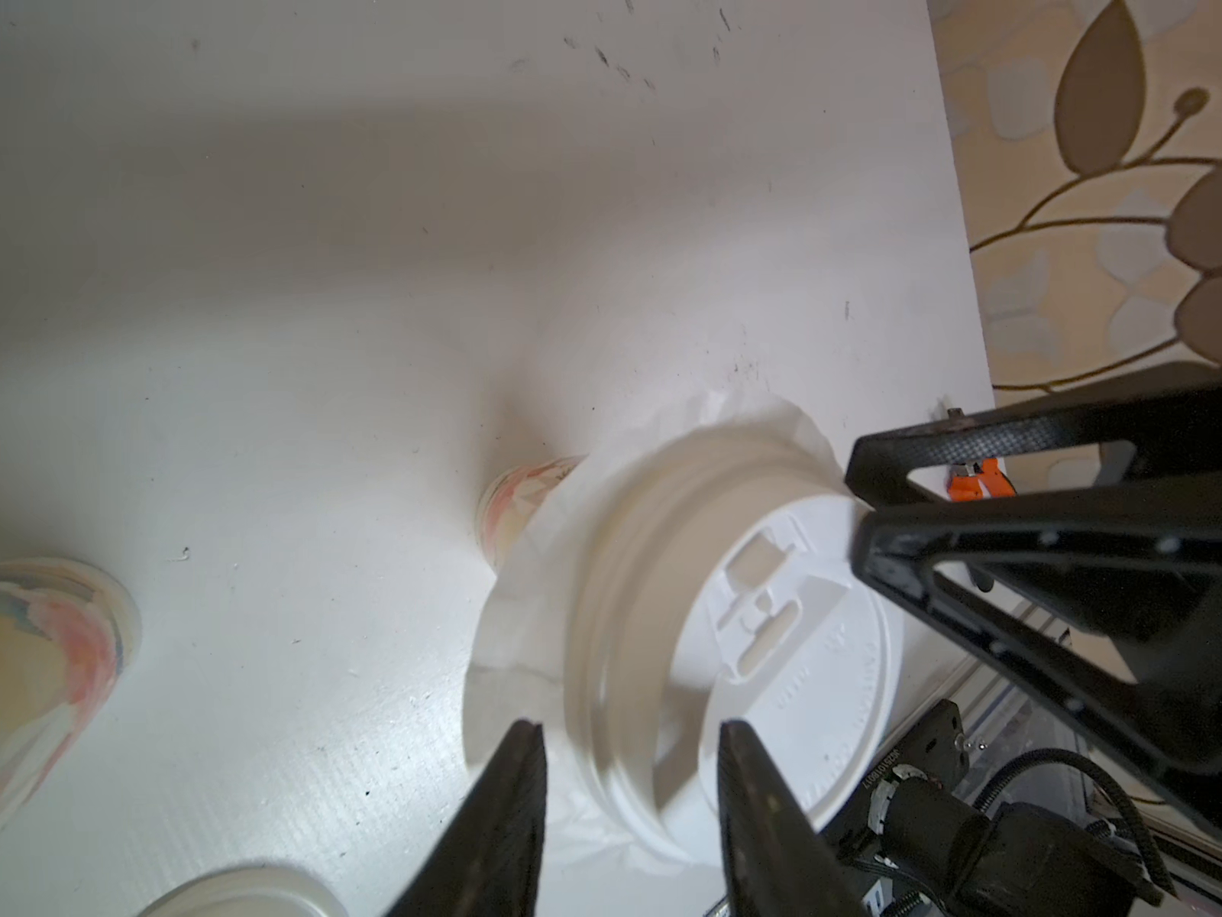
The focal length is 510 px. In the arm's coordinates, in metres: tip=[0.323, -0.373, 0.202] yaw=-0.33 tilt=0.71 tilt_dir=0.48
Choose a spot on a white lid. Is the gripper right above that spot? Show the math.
White lid: at (255, 886)
Where the gripper would land: (598, 715)
Gap right in the image ≈ -0.077 m
Gap up in the image ≈ -0.115 m
Image right, in the arm's axes = (cos(yaw), sin(yaw)) = (cos(-0.33), sin(-0.33)) = (0.946, -0.324)
Image up, in the arm's axes = (-sin(yaw), cos(yaw)) = (0.324, 0.946)
Move = gap right × image right + gap up × image up = -0.077 × (0.946, -0.324) + (-0.115) × (0.324, 0.946) = (-0.110, -0.084) m
Goal = tip + move = (0.323, -0.373) + (-0.110, -0.084) = (0.213, -0.457) m
Length of the move = √((-0.110)² + (-0.084)²) = 0.138 m
Lined up (within 0.02 m)? 0.138 ≥ 0.02, so no
